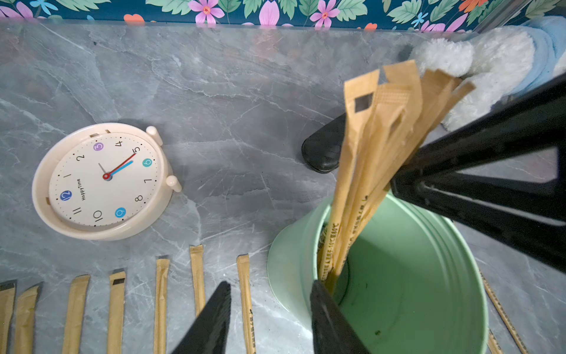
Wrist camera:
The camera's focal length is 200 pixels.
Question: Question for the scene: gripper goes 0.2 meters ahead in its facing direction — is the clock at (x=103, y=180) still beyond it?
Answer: No.

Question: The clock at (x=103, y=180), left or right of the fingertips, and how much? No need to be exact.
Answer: That's 7 inches to the left.

